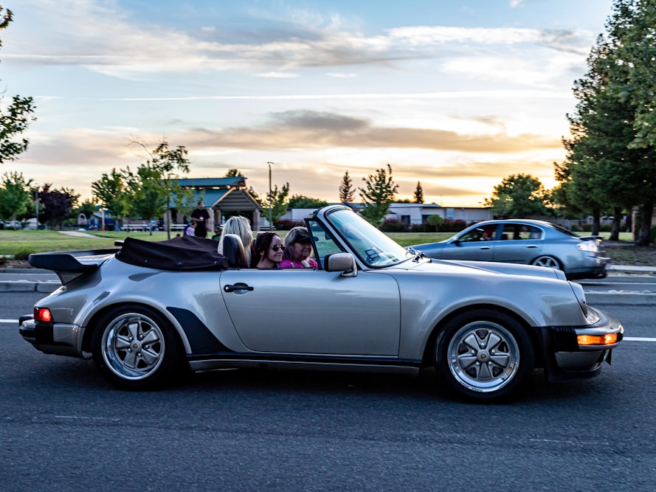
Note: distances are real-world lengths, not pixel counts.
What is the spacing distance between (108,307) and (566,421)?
11.3ft

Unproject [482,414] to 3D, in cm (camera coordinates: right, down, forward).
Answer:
(106, 115, 485)

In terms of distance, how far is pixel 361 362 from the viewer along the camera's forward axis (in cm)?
518

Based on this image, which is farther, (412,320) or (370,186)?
(370,186)

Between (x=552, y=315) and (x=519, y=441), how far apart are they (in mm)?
1078

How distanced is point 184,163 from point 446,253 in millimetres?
18909

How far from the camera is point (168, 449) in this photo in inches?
164

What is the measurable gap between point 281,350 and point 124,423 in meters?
1.24

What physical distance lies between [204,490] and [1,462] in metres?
1.27

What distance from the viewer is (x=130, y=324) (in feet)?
18.0

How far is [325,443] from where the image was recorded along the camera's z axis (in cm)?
427

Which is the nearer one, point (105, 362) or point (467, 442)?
point (467, 442)

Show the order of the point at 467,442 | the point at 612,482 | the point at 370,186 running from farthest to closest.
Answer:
the point at 370,186 > the point at 467,442 > the point at 612,482

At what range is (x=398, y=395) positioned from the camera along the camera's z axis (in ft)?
17.7

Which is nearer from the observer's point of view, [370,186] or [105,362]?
[105,362]

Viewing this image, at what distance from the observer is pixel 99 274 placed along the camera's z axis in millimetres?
5726

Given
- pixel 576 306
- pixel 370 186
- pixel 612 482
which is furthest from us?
pixel 370 186

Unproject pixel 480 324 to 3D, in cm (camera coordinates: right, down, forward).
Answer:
(108, 55, 504)

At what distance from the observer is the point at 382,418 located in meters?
4.80

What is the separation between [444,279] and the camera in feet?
16.9

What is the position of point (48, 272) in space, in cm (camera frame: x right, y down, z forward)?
(-820, 78, 2086)

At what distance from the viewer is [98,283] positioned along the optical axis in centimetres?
564

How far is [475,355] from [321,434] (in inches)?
51.0
